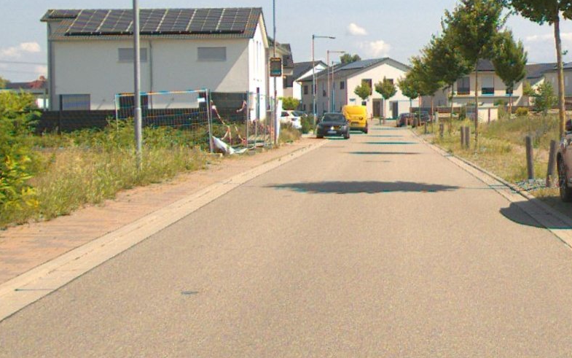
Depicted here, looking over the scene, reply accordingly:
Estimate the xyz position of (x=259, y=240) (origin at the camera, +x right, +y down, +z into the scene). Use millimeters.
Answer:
(-290, 662, 13679)

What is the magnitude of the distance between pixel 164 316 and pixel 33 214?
7.29 metres

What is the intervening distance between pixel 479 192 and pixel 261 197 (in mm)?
3783

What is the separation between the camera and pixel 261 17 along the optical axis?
7391cm

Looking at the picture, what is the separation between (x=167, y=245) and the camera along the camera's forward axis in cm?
1323

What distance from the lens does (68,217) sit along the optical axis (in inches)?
641

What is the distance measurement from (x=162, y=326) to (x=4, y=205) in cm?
755

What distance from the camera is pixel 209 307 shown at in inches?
362

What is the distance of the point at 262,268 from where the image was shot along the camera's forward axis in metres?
11.3

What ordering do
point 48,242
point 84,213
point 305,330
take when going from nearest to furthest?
point 305,330 → point 48,242 → point 84,213

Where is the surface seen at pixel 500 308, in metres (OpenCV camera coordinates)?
(1.62, 0.94, 8.83)

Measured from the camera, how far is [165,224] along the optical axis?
15464mm

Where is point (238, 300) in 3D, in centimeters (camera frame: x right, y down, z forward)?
(-36, 90, 938)

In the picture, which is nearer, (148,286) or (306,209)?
(148,286)

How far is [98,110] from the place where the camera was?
69.7 metres

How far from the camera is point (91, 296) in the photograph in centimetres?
978

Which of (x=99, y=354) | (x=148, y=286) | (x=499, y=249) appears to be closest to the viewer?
(x=99, y=354)

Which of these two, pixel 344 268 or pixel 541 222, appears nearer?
pixel 344 268

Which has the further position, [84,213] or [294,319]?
[84,213]

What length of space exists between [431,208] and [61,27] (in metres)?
56.9

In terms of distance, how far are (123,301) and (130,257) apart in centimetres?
276

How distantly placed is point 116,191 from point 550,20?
8.28m

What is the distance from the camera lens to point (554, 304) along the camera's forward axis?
8954 mm
